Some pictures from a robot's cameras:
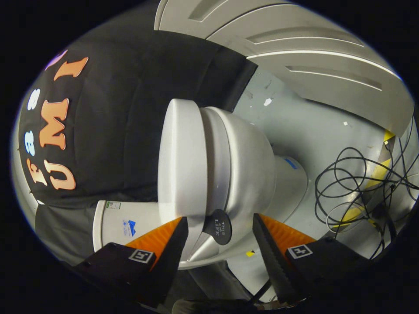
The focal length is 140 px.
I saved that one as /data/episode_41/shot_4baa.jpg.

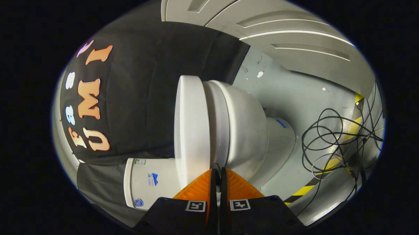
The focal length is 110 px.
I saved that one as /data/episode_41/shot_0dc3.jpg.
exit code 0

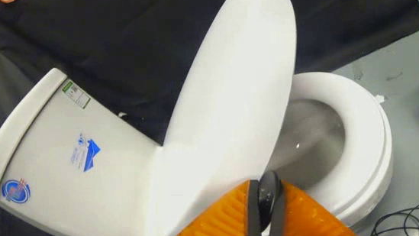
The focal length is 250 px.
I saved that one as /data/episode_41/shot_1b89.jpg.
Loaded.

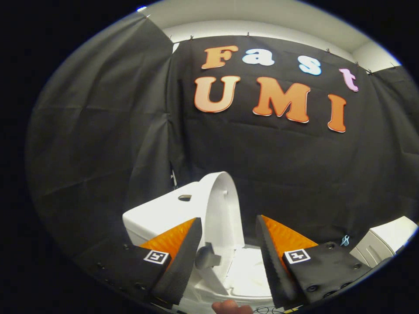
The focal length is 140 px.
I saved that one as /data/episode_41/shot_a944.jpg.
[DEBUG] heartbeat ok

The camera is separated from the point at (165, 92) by 105.3 cm.
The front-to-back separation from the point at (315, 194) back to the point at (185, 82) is 28.4 cm.
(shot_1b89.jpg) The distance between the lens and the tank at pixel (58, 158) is 39.9 cm.
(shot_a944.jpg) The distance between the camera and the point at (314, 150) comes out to 79.8 cm.
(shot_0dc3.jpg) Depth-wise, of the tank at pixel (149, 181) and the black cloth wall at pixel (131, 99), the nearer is the tank.
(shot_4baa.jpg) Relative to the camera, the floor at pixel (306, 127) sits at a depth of 45.2 cm.
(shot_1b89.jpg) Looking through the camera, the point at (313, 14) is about 86.6 cm away.
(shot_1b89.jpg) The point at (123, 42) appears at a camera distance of 96.1 cm.
